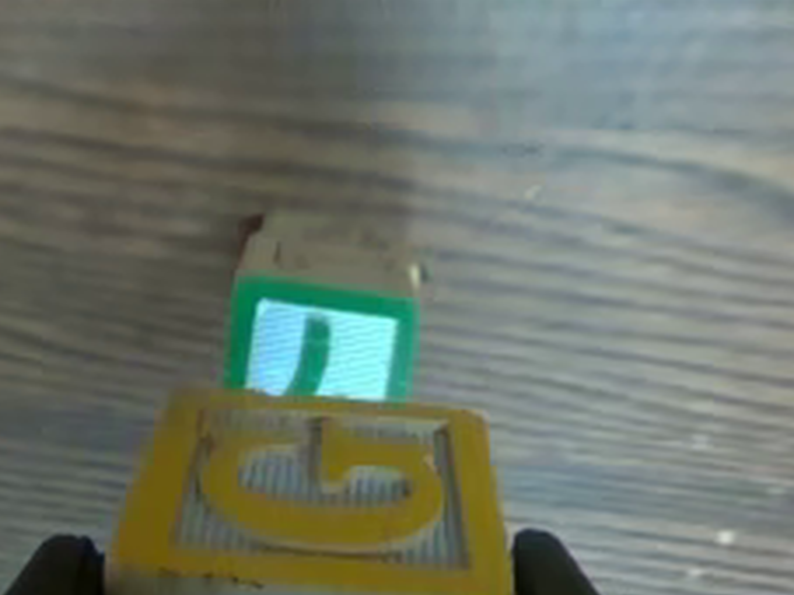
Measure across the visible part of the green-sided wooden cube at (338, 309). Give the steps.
Real size ≈ 2.9 cm
Edges: (232, 299), (417, 317)
Apparent size = sqrt((417 - 232)^2 + (317 - 299)^2) = 186 px
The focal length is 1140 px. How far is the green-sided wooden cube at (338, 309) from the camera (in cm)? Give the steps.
Distance = focal length * real size / apparent size = 1140 * 2.9 / 186 = 17.8 cm
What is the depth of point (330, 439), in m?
0.100
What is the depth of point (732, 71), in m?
0.224
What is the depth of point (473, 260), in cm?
23.5
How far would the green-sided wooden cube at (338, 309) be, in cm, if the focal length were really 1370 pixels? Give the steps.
Distance = focal length * real size / apparent size = 1370 * 2.9 / 186 = 21.4 cm
